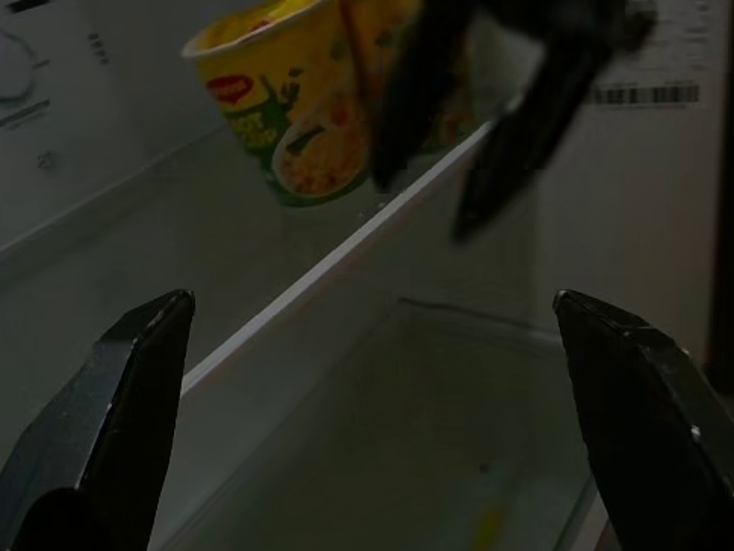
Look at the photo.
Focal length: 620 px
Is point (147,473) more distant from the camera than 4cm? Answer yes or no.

yes

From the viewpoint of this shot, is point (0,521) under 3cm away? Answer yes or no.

no

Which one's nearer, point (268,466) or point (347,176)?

point (347,176)

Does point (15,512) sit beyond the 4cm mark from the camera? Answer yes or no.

yes

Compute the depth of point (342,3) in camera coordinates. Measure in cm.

about 31.3cm

